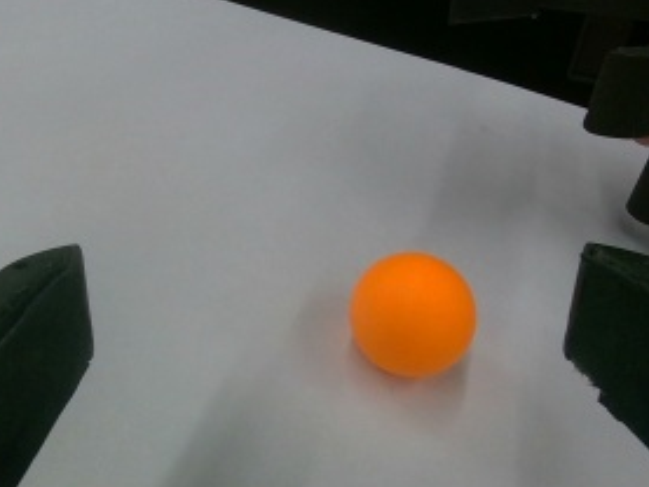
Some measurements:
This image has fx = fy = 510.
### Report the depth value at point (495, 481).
Roughly 16cm.

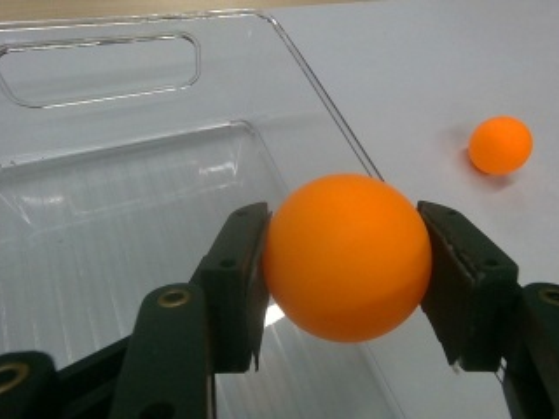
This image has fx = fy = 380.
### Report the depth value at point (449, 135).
Roughly 28cm.

